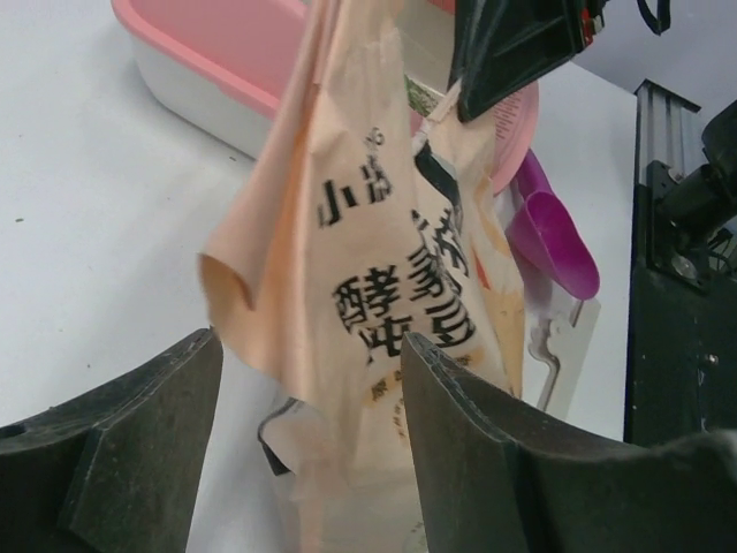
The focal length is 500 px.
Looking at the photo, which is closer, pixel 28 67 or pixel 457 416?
pixel 457 416

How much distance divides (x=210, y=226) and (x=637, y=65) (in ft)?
2.332

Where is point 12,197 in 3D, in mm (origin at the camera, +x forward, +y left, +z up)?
(343, 261, 58)

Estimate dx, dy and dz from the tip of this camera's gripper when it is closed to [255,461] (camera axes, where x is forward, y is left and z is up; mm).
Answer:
(153, 53, -96)

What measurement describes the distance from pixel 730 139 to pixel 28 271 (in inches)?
24.45

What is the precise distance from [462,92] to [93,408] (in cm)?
26.1

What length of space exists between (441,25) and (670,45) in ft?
1.381

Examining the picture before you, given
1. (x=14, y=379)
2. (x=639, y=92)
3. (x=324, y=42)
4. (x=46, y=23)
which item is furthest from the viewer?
(x=639, y=92)

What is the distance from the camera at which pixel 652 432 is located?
42.0 centimetres

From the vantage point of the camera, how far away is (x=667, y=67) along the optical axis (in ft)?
2.525

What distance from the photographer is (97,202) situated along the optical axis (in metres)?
0.365

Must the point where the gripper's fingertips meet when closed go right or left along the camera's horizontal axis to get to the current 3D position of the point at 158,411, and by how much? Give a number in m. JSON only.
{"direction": "left", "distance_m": 0.023}

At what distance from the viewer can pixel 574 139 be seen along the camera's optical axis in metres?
0.641

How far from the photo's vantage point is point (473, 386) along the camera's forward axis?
100mm

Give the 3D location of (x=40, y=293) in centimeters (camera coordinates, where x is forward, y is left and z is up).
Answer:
(31.2, 21.7, -1.1)

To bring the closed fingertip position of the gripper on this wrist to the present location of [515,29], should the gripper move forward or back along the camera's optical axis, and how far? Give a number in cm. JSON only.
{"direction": "forward", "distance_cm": 14.1}

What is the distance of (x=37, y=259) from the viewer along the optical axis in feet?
1.063

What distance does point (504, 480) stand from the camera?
0.204 feet

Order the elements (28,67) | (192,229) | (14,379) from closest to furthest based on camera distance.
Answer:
(14,379) < (192,229) < (28,67)

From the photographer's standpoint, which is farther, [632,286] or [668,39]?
[668,39]

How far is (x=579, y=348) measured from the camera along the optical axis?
43.8cm

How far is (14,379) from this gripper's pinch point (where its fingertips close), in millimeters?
238

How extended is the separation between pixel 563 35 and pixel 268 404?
288 millimetres

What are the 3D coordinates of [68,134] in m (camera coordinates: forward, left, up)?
(0.391, 0.247, 0.117)

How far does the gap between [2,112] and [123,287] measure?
195 mm

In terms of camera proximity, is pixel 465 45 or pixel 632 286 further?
pixel 632 286

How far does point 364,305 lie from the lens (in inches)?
6.40
